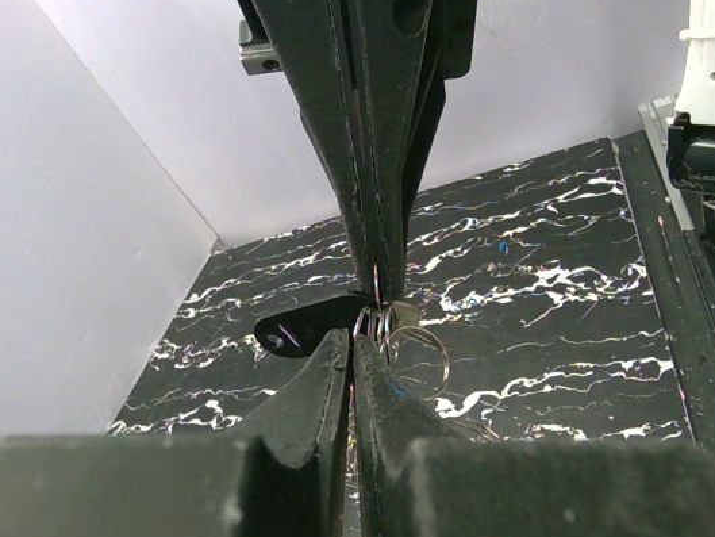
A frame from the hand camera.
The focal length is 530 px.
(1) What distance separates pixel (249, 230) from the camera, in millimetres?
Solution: 1011 millimetres
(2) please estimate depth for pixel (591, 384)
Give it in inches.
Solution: 17.9 inches
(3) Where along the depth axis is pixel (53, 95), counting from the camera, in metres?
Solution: 0.776 metres
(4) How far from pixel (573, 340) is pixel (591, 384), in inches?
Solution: 2.1 inches
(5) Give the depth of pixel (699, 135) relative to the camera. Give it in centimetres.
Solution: 40.8 centimetres
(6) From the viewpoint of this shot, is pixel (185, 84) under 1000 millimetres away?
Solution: yes
